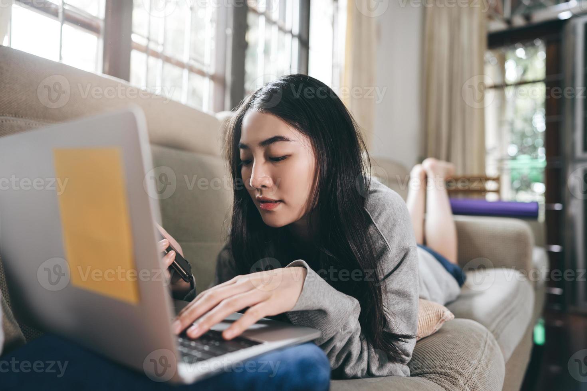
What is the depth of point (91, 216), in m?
0.336
